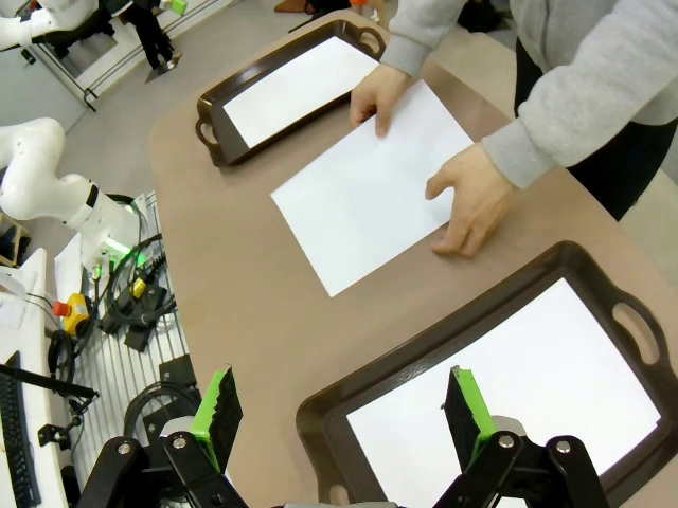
the depth at the point at (x=500, y=479)? Round it. Answer in a sentence.
=> The point at (x=500, y=479) sits about 7 centimetres away.
How far is the point at (x=317, y=254) beyond the point at (x=623, y=115) as seen from the camera? Round it. Tell me briefly.
=> Around 25 centimetres, I think.
What distance is there between the point at (x=112, y=42) and the point at (x=500, y=479)? Round it. Answer in a sentence.
=> That's roughly 442 centimetres.
Check whether the point at (x=443, y=140) lies at a greater depth than the point at (x=112, y=42).
=> no
